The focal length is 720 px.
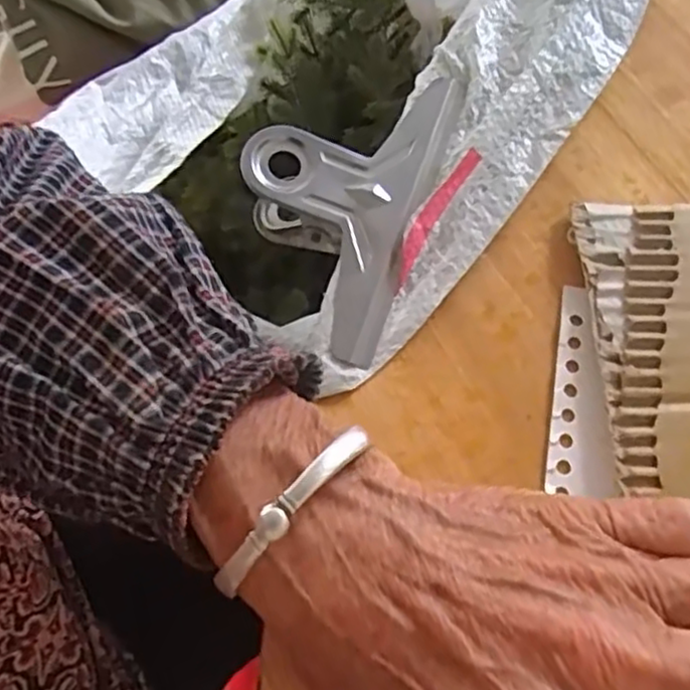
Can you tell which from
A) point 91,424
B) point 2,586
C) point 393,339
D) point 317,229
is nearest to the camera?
point 91,424

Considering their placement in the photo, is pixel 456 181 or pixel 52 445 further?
pixel 456 181

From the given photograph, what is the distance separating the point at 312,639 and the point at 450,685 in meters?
0.034

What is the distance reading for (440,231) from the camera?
26.1 centimetres

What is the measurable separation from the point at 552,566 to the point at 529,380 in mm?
76

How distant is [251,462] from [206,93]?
0.301 m

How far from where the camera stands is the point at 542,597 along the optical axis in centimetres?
17.3

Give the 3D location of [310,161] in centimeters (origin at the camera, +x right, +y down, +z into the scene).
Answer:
(-1.3, -7.0, 27.0)

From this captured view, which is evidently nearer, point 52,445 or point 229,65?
point 52,445

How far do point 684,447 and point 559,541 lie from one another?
0.068 meters

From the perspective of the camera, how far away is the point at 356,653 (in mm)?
176

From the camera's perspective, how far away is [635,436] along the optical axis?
23.0 centimetres

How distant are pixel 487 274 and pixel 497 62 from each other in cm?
9.7

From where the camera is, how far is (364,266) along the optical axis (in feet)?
0.853

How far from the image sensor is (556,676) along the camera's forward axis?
0.164 m

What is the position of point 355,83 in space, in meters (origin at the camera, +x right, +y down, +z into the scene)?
(0.007, -0.169, 0.454)

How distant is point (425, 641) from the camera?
0.173 meters

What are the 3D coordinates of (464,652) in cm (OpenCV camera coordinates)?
(2.7, 6.9, 17.0)

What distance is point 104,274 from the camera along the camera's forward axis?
0.223 meters

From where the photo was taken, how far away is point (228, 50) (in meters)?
0.440

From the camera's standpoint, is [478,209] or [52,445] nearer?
[52,445]

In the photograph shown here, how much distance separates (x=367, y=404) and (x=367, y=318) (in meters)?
0.031

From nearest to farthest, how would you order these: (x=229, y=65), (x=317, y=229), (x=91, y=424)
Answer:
(x=91, y=424), (x=317, y=229), (x=229, y=65)
